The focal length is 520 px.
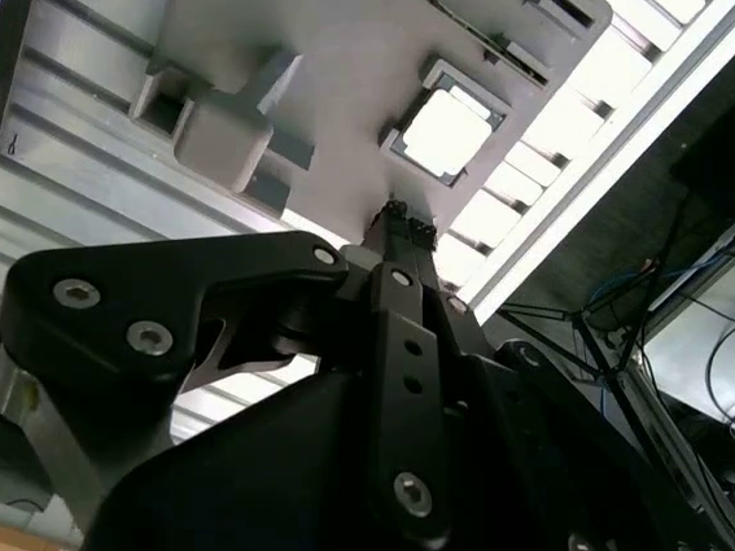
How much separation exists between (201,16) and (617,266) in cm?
133.2

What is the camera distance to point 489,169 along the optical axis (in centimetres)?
33.9

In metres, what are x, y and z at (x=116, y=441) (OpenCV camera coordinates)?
(-0.033, 0.022, 0.066)

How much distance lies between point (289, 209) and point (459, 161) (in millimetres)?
119

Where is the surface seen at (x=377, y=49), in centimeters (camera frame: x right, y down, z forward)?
(0.6, -13.2, 30.0)

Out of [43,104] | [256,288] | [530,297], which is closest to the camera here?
[256,288]

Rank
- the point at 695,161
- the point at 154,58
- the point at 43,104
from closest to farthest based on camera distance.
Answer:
the point at 154,58, the point at 43,104, the point at 695,161

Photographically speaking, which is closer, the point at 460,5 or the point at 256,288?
the point at 256,288

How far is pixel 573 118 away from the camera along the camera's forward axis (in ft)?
1.07

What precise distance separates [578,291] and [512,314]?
21.6cm

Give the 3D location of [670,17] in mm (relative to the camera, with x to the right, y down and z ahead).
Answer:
(175, -149, 297)

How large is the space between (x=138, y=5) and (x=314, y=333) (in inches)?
10.79

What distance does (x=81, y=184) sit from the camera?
1.156 ft

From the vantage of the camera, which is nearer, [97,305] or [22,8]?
[97,305]

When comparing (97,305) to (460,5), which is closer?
(97,305)

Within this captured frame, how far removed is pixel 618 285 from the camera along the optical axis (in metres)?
1.31

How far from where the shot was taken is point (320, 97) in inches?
12.37

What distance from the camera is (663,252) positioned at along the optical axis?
1.24 m

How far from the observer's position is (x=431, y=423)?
0.08m

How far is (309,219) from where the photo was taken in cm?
36.0

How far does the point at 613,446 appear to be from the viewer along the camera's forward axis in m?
0.10

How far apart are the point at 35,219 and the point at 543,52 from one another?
362 millimetres

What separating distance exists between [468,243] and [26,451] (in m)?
0.33
